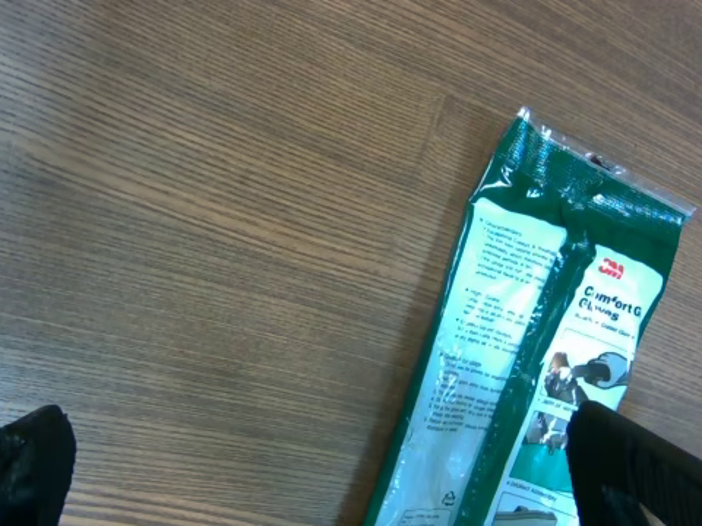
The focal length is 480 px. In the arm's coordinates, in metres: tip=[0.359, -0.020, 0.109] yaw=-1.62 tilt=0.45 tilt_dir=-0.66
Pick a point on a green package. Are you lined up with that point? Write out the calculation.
Green package: pixel (565, 249)
Where the gripper would land: (242, 315)
Error right in the image ≈ 0.162 m
Error up in the image ≈ 0.030 m
Image right, in the arm's axes = (cos(yaw), sin(yaw)) = (cos(-1.62), sin(-1.62)) = (-0.049, -0.999)
Image up, in the arm's axes = (-sin(yaw), cos(yaw)) = (0.999, -0.049)
Move = error right × image right + error up × image up = 0.162 × (-0.049, -0.999) + 0.030 × (0.999, -0.049) = (0.022, -0.163) m
Target = tip + move = (0.359, -0.020) + (0.022, -0.163) = (0.381, -0.183) m
Distance to move = √(0.022² + (-0.163)²) = 0.164 m
Lined up (within 0.02 m)? 0.164 ≥ 0.02, so no
